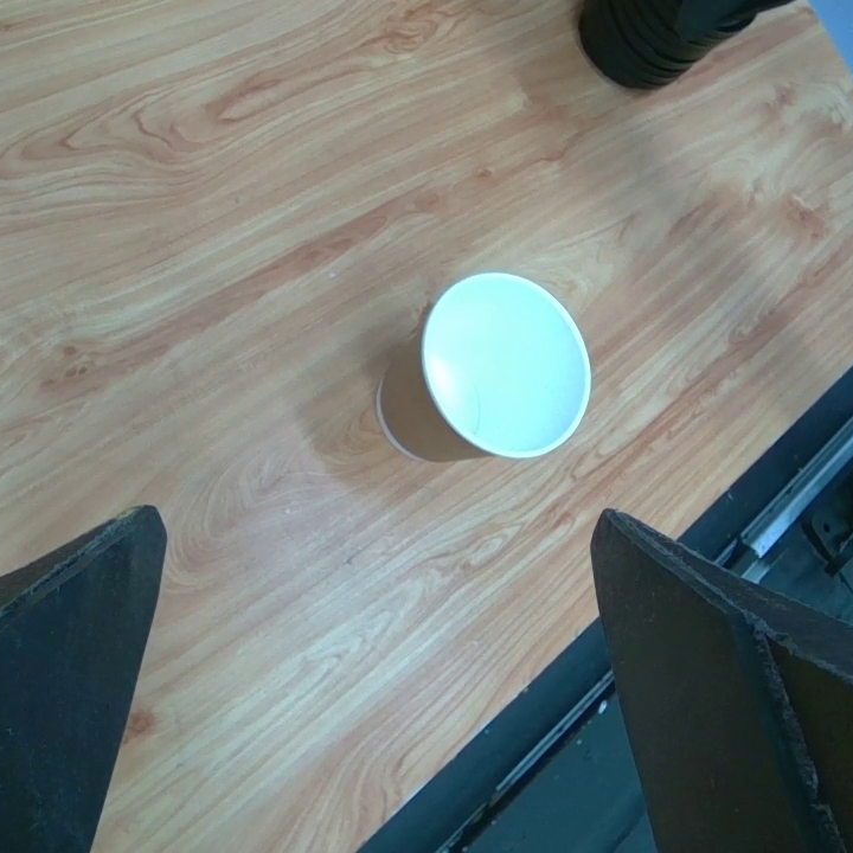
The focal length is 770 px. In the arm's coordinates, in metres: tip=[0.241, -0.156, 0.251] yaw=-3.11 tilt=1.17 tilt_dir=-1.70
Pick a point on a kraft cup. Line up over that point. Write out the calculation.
Kraft cup: pixel (482, 395)
Where the gripper would land: (197, 595)
Offset right in the picture ≈ 0.135 m
Offset up in the picture ≈ 0.105 m
Picture right, in the arm's axes = (cos(yaw), sin(yaw)) = (cos(-3.11), sin(-3.11)) = (-1.000, -0.032)
Picture up, in the arm's axes = (-sin(yaw), cos(yaw)) = (0.032, -1.000)
Move = offset right × picture right + offset up × picture up = 0.135 × (-1.000, -0.032) + 0.105 × (0.032, -1.000) = (-0.132, -0.109) m
New position = tip + move = (0.241, -0.156) + (-0.132, -0.109) = (0.109, -0.265) m
Distance to move = √((-0.132)² + (-0.109)²) = 0.171 m
Lined up before the move (within 0.02 m)? 0.171 ≥ 0.02, so no
